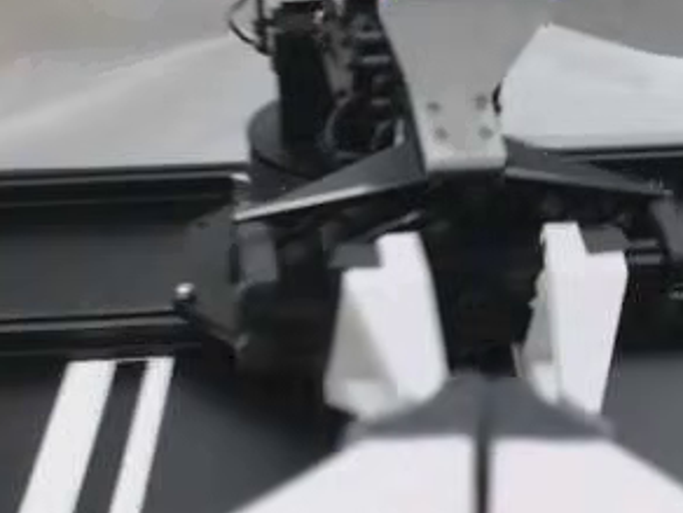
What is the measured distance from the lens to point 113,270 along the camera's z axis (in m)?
0.79

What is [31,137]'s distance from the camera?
0.95 meters

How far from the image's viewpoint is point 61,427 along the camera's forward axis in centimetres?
65.7

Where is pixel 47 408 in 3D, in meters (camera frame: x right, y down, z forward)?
(-0.130, 0.068, 0.672)

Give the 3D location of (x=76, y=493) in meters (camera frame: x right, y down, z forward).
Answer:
(-0.109, 0.097, 0.616)

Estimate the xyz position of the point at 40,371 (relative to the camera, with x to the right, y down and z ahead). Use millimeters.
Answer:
(-138, 53, 696)

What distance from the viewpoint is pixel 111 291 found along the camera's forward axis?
0.77m

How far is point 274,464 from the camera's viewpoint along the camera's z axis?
621 mm

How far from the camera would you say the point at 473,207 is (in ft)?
1.39

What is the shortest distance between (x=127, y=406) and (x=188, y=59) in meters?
0.33

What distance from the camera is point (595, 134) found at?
0.93 m

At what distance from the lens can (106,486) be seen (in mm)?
617

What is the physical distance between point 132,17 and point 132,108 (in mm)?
59

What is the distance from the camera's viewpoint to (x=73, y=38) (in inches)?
36.44
